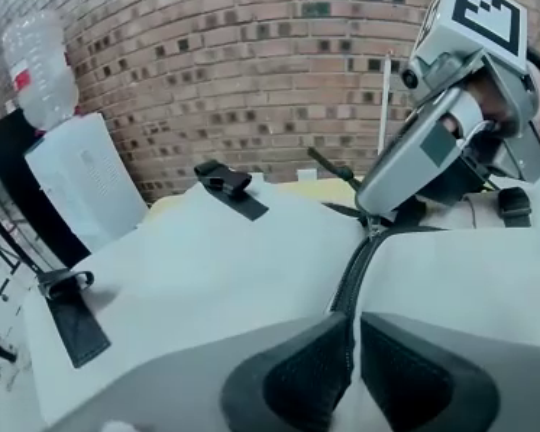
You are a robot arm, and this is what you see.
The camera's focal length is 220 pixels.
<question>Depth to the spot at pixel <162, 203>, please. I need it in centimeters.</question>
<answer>approximately 40.6 cm</answer>
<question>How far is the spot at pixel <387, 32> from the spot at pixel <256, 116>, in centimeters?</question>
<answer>approximately 57.1 cm</answer>
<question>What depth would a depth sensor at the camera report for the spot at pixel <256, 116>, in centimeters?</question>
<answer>approximately 84.8 cm</answer>
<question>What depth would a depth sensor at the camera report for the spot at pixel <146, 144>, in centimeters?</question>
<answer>approximately 104.4 cm</answer>
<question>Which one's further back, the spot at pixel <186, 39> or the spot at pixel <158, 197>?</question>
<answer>the spot at pixel <158, 197></answer>
